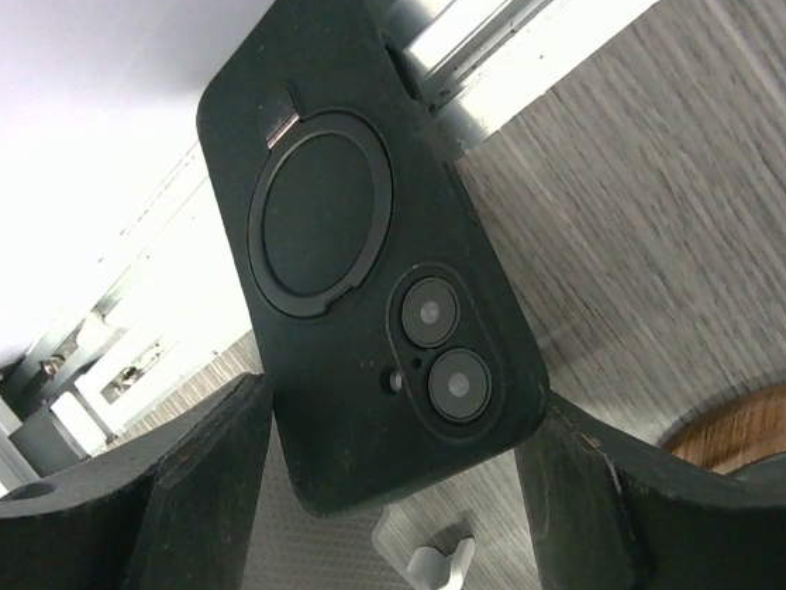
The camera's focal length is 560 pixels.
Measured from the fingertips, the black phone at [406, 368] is 2.7 centimetres away.
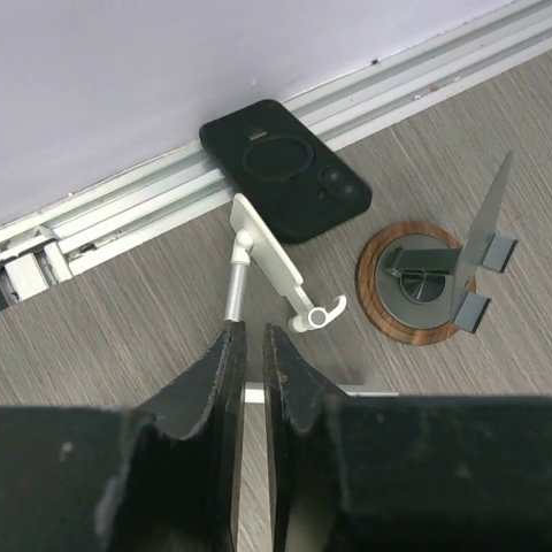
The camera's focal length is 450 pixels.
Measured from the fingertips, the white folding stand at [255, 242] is 13.9 centimetres away.
